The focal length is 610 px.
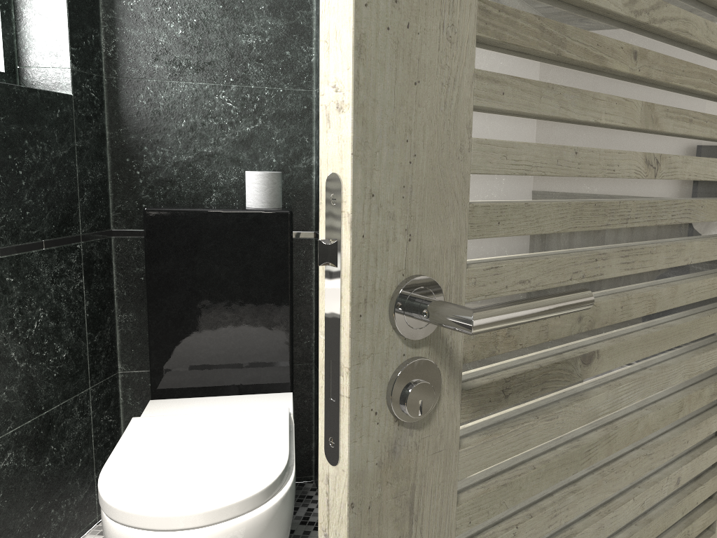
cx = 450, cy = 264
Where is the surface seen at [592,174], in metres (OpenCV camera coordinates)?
(0.17, -0.11, 0.75)

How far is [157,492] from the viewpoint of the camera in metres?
1.50

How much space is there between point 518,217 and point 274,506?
1237 mm

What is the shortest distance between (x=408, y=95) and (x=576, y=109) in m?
0.25

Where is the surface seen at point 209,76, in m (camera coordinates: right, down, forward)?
(-0.90, -0.70, 2.27)

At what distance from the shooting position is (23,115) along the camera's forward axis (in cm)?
182

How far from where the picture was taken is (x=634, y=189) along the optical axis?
86 cm

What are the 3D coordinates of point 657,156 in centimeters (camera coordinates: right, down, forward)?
(29, -15, 85)

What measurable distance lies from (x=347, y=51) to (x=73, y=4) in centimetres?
202

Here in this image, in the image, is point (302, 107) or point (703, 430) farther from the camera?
point (302, 107)

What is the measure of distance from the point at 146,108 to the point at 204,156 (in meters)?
0.26

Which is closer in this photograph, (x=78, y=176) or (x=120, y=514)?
(x=120, y=514)

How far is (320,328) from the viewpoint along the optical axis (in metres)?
0.57

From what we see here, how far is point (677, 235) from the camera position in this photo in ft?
3.17

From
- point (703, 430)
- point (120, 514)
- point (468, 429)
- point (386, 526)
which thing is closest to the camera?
point (386, 526)

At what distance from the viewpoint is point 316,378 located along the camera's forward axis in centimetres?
250

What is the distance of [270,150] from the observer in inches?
93.3

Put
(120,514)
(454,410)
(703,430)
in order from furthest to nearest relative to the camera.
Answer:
(120,514)
(703,430)
(454,410)

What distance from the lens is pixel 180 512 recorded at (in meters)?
1.43

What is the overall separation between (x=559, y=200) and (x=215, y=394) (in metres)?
1.87

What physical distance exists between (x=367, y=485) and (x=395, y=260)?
0.70 feet

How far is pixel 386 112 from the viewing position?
1.73 ft
